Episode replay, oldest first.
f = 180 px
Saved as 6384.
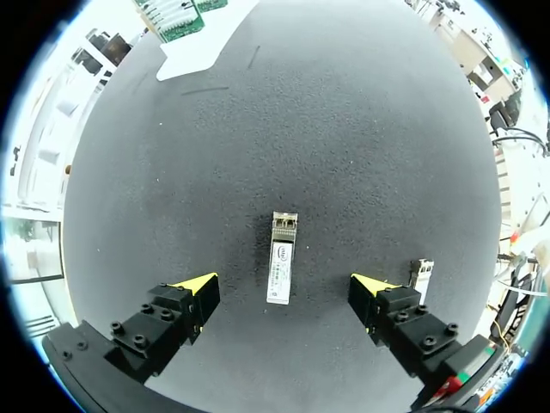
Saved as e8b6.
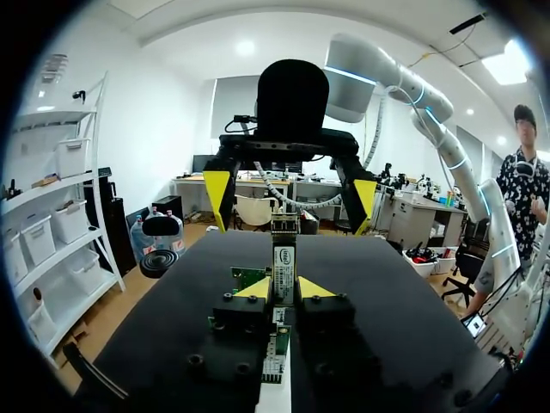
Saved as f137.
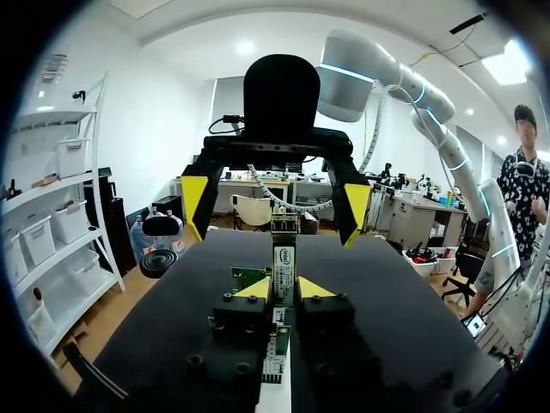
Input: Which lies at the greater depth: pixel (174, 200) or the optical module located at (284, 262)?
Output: pixel (174, 200)
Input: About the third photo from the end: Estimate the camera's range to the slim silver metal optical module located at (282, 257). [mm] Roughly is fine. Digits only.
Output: 103
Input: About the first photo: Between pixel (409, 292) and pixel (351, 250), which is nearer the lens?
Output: pixel (409, 292)
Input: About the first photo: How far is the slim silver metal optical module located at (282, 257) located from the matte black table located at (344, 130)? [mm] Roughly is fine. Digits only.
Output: 97
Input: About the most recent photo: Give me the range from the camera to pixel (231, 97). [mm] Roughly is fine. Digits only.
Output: 2726
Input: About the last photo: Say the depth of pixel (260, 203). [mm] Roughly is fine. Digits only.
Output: 1723
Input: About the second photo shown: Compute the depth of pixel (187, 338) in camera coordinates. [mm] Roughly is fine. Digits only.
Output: 208
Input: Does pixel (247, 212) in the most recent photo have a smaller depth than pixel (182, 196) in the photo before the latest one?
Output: Yes
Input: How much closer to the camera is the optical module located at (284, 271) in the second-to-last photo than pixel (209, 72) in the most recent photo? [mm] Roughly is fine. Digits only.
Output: 2180
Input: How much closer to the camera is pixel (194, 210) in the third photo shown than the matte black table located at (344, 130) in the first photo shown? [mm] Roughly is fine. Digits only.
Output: 22
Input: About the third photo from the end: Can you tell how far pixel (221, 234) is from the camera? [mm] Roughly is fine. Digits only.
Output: 115
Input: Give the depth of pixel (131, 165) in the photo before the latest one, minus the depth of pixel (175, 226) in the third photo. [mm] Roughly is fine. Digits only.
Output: 403
